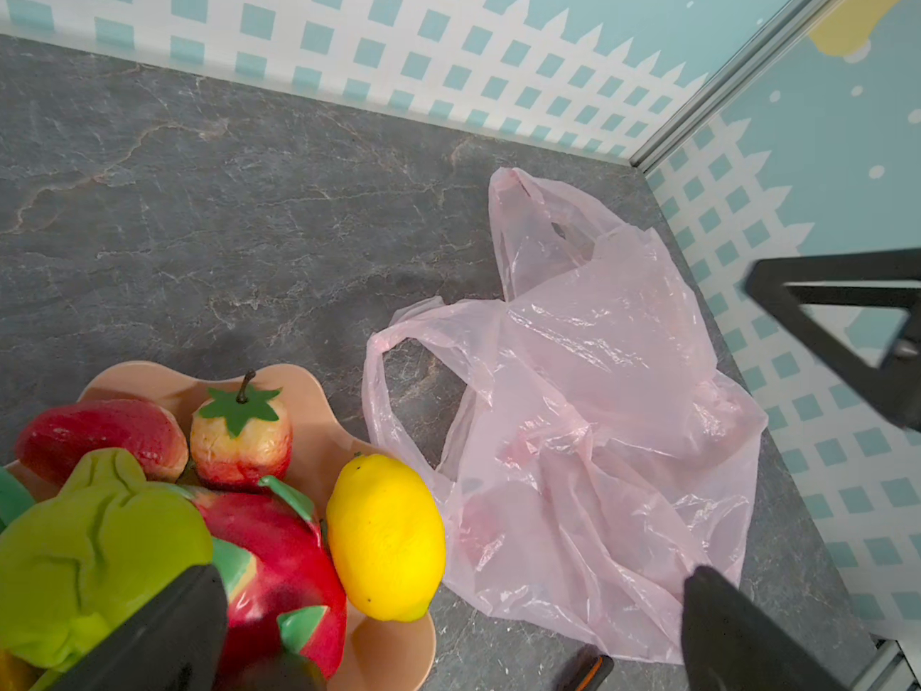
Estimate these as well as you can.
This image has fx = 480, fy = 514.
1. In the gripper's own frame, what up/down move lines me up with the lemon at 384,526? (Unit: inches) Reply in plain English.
In gripper coordinates, the vertical correction needed to align with the lemon at 384,526 is 4.6 in down.
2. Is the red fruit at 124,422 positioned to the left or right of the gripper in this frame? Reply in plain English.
From the hand's current position, the red fruit at 124,422 is to the left.
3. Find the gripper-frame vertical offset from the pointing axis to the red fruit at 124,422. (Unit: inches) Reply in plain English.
The up/down offset of the red fruit at 124,422 from the tool axis, in the gripper frame, is 2.3 in down.
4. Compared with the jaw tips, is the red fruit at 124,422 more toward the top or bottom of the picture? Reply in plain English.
The red fruit at 124,422 is closer to the top edge than the jaw tips.
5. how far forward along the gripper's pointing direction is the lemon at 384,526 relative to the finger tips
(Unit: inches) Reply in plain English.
In the gripper's forward direction, the gap from the tips to the lemon at 384,526 measures 4.8 in.
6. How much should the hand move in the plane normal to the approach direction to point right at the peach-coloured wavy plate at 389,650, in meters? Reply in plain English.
To line the gripper up with the peach-coloured wavy plate at 389,650 in its own frame, it should move 0.033 m left and 0.201 m down.
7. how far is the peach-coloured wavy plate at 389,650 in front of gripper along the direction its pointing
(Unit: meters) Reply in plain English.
The peach-coloured wavy plate at 389,650 lies ahead of the gripper tips, along the gripper axis, by 0.111 m.
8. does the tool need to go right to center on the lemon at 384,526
no
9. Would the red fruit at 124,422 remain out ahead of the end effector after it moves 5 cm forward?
yes
